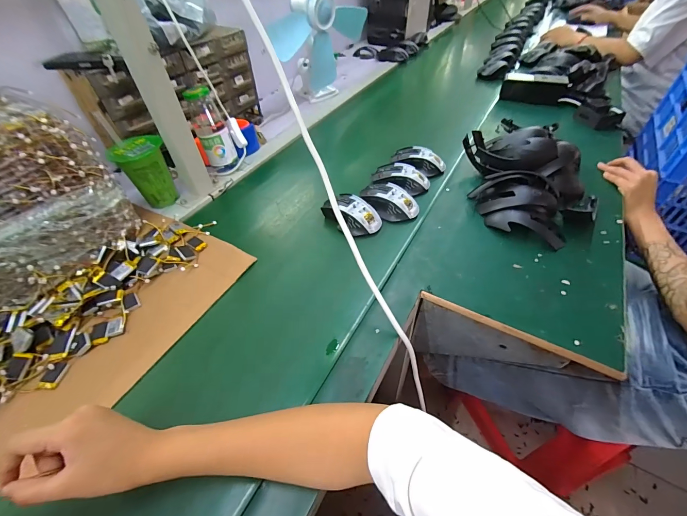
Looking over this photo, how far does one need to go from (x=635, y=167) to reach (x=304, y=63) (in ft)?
3.03

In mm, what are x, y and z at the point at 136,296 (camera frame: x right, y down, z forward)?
(-319, 60, 479)

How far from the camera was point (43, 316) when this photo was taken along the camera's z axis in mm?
430

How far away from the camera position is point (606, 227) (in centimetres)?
52.8

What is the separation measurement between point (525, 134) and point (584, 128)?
304 mm

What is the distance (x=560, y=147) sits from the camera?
57.1cm

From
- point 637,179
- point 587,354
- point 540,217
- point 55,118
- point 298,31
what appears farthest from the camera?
point 298,31

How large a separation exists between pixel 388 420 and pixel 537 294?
0.30m

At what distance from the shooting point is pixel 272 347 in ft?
1.35

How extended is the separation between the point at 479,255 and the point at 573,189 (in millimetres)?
266

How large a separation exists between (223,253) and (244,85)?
503 mm

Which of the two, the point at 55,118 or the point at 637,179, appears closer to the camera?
the point at 55,118

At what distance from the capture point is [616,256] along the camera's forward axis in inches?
19.15

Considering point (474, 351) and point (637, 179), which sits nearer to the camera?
point (474, 351)

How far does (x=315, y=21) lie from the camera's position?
822mm

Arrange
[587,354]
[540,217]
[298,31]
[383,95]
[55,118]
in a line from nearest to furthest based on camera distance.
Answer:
1. [587,354]
2. [55,118]
3. [540,217]
4. [298,31]
5. [383,95]

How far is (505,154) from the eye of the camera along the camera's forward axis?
0.59 m

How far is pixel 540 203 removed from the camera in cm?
52.6

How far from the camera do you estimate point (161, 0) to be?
56.8 cm

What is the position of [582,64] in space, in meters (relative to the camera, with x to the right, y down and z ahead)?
(0.703, -0.571, 0.917)

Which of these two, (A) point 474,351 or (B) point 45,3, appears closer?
(A) point 474,351

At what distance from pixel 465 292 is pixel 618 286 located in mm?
218

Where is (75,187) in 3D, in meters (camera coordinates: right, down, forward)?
(-0.407, -0.107, 0.472)
